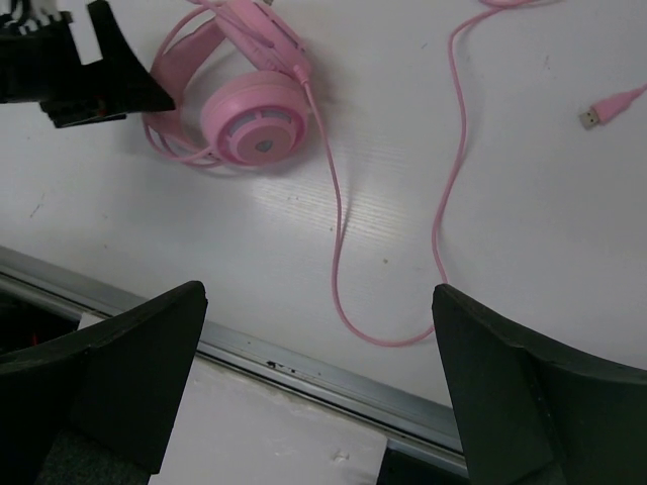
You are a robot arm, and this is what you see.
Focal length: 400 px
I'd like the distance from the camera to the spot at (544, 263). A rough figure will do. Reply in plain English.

Maybe 356 mm.

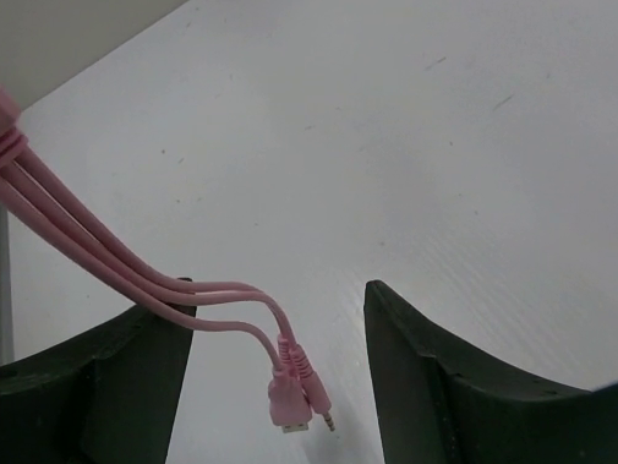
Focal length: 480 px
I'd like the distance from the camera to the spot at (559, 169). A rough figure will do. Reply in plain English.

Maybe 273 mm.

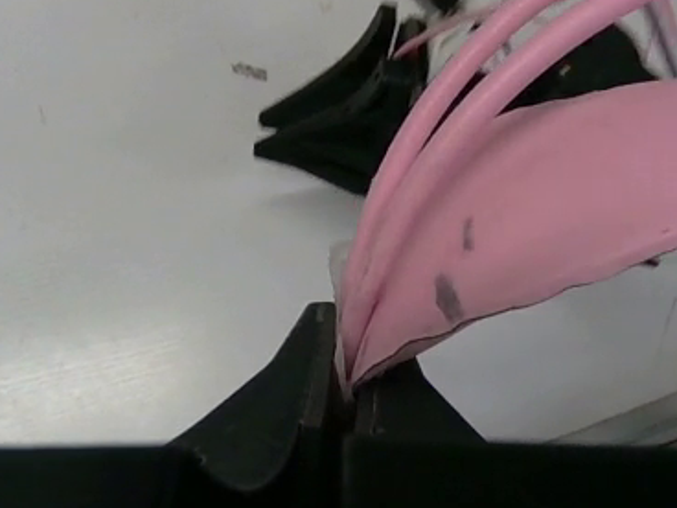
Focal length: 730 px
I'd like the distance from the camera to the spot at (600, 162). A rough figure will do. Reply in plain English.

Maybe 104 mm.

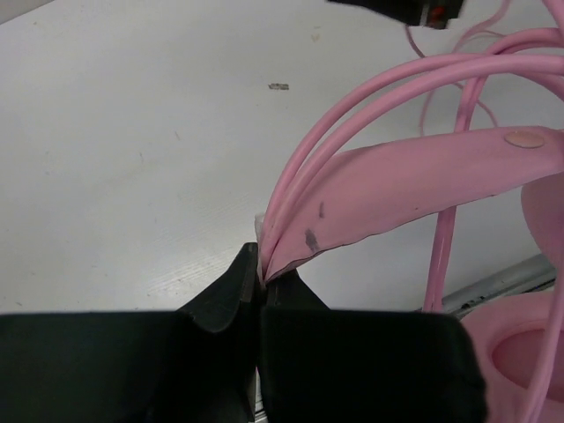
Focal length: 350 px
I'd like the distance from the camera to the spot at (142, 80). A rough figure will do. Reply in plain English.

Maybe 552 mm.

